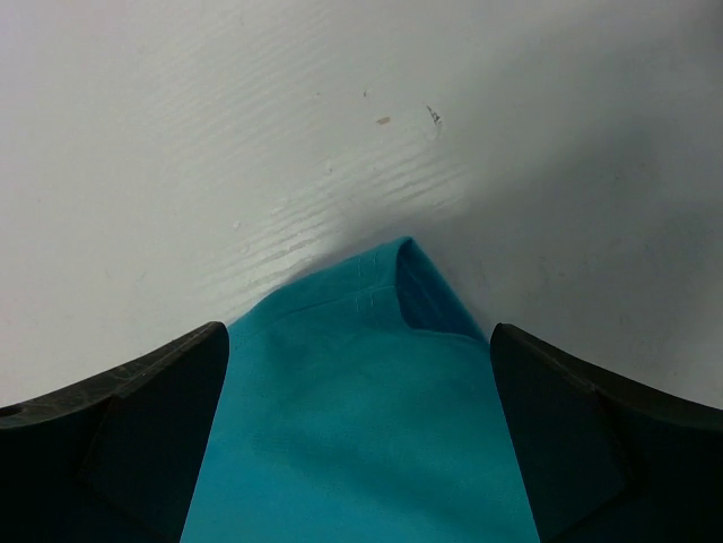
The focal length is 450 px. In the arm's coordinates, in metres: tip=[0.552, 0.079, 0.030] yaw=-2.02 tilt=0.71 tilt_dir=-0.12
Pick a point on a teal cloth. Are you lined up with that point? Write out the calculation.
Teal cloth: pixel (359, 430)
Spot straight below the gripper: (360, 314)
Error right in the image ≈ 0.000 m
Error up in the image ≈ -0.048 m
Image right, in the arm's axes = (cos(yaw), sin(yaw)) = (cos(-2.02), sin(-2.02)) = (-0.434, -0.901)
Image up, in the arm's axes = (-sin(yaw), cos(yaw)) = (0.901, -0.434)
Move = error right × image right + error up × image up = 0.000 × (-0.434, -0.901) + (-0.048) × (0.901, -0.434) = (-0.043, 0.021) m
New position = tip + move = (0.552, 0.079) + (-0.043, 0.021) = (0.509, 0.100) m
Length of the move = √((-0.043)² + 0.021²) = 0.048 m
Lined up (within 0.02 m)? 0.048 ≥ 0.02, so no
